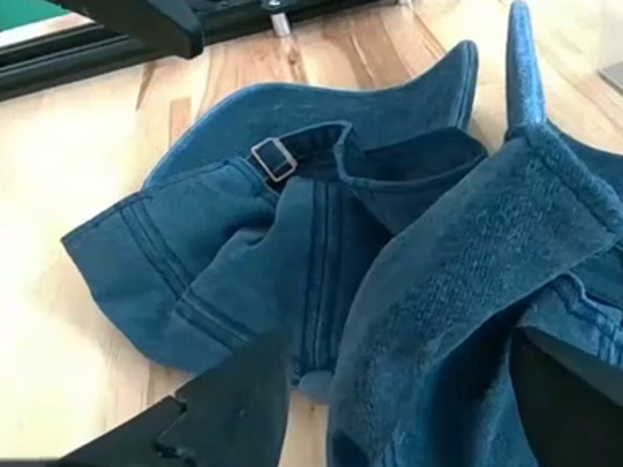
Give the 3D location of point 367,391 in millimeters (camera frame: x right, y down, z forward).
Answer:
(12, 33, 109)

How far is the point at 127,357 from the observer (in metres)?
0.239

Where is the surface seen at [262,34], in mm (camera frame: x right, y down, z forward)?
(-41, -169, 459)

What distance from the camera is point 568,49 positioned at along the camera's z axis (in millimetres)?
334

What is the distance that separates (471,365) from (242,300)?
0.106m

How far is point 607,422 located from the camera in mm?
67

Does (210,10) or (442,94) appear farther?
(210,10)

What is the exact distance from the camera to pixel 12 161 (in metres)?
0.398

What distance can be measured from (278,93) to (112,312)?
15.9 cm

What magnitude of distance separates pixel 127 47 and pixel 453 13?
27.2 cm

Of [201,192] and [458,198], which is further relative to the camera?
[201,192]

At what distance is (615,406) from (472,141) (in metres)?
0.134

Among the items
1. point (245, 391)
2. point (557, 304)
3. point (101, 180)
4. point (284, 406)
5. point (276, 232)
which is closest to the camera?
point (245, 391)

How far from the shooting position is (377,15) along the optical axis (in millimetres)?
435

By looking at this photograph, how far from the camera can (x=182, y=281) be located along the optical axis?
24.5 cm

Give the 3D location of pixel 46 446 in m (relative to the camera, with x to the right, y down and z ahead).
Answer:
(-0.106, 0.086, 0.216)

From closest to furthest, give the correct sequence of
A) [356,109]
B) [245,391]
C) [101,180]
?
[245,391]
[356,109]
[101,180]

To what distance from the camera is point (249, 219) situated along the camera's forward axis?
0.260 m

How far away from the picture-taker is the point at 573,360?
8.1cm

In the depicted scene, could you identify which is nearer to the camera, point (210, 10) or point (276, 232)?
point (276, 232)

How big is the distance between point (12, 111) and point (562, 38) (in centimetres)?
43.4

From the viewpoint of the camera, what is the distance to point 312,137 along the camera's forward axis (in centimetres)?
28.4

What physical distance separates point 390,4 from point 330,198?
0.930 ft
